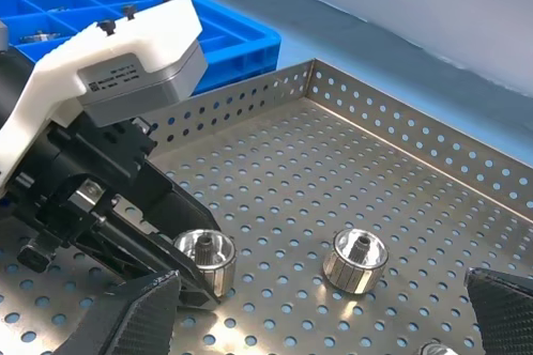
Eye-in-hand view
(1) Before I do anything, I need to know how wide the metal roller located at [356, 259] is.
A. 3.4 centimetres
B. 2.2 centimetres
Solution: A.
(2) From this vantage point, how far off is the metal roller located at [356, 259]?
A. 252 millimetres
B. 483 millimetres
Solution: A.
